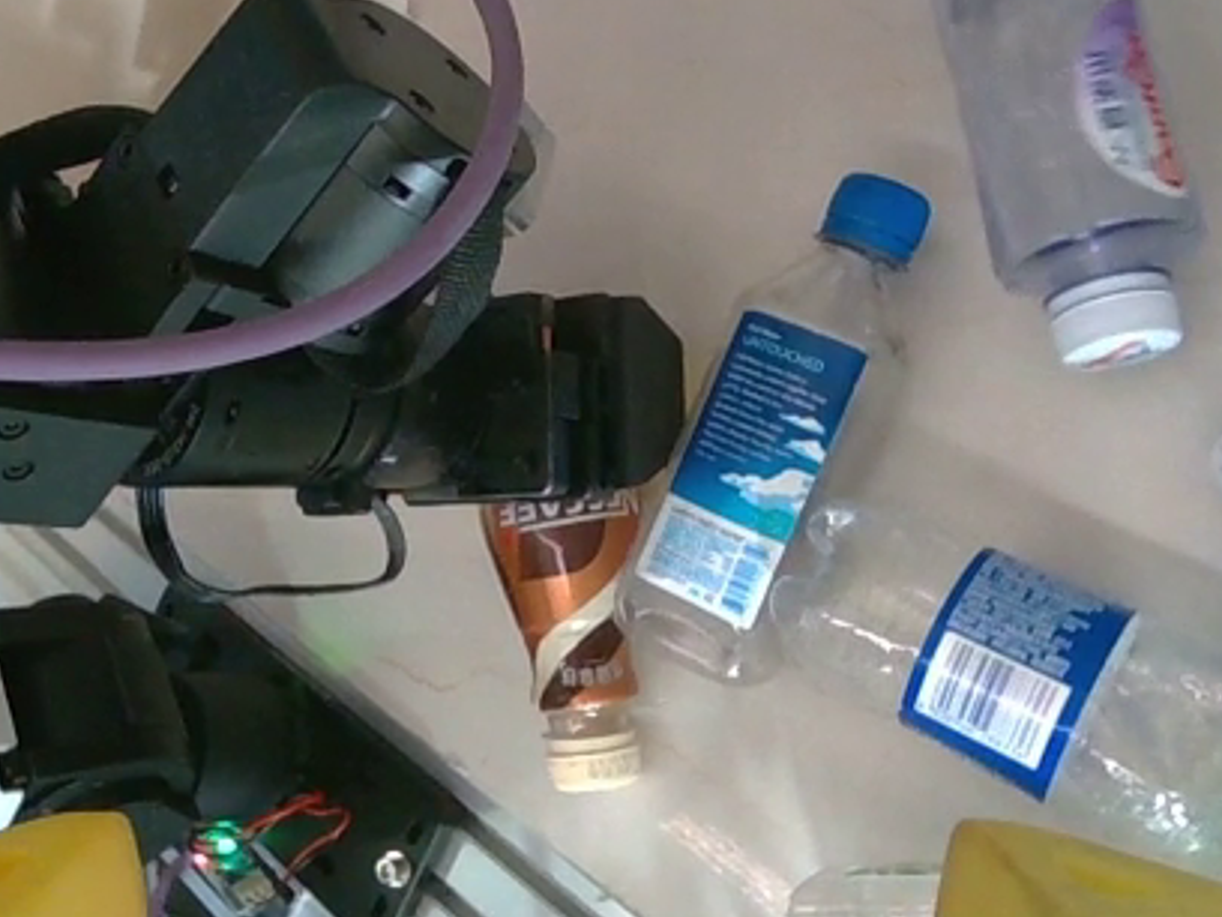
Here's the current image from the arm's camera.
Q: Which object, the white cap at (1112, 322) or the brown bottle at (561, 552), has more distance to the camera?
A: brown bottle
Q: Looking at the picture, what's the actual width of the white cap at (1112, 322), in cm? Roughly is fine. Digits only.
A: 3
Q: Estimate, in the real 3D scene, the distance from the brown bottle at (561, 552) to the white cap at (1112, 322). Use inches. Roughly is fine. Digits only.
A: 7
